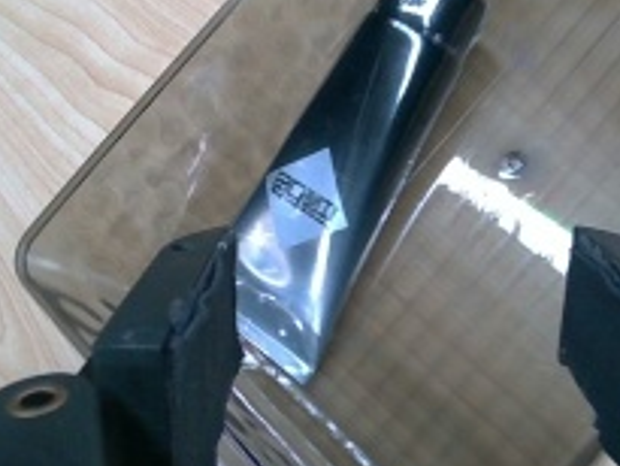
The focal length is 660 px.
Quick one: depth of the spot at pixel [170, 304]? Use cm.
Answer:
7.9 cm
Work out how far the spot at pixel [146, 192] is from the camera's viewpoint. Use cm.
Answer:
22.2 cm
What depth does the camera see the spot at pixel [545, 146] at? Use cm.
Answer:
22.6 cm
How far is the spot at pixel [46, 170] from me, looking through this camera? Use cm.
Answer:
30.9 cm
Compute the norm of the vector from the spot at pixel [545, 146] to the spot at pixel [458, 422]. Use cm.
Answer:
9.9 cm
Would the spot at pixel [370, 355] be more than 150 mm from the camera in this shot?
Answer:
Yes
